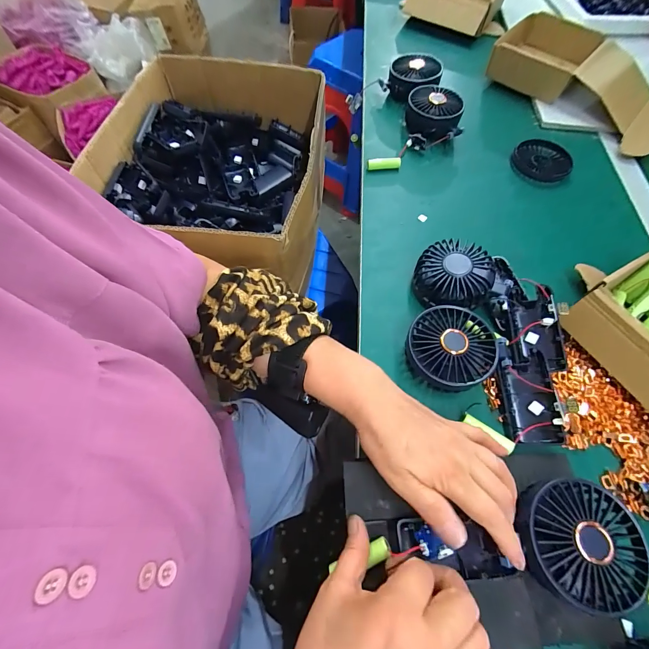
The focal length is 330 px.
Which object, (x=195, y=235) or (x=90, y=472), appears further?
(x=195, y=235)

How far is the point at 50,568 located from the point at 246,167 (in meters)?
0.52

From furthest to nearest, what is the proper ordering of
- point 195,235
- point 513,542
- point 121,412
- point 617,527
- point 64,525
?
point 195,235 > point 617,527 > point 513,542 > point 121,412 > point 64,525

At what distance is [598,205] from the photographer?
1.555 ft

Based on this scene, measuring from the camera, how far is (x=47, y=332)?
0.531 feet

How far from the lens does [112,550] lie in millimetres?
171

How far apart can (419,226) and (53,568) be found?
46.9cm

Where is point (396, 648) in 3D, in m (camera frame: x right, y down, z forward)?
(0.039, 0.177, 0.179)

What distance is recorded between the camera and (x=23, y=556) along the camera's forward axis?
5.48 inches

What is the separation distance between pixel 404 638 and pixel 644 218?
0.61 meters

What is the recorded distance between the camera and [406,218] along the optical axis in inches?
17.97

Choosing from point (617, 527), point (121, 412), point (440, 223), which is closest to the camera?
point (121, 412)

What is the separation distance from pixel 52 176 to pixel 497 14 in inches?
37.77

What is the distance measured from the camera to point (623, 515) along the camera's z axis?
253 millimetres

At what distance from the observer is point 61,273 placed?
17.6cm

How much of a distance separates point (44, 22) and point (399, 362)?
191.6 cm

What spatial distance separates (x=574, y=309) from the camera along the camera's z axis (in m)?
0.34

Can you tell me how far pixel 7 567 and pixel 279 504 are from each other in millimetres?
389

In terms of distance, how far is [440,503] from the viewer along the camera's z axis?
9.09 inches

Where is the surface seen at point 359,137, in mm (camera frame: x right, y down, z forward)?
(73, -386, 678)

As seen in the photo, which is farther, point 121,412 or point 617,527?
point 617,527

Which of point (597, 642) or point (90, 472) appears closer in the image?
point (90, 472)

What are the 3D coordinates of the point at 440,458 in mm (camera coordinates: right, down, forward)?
(85, 98, 241)
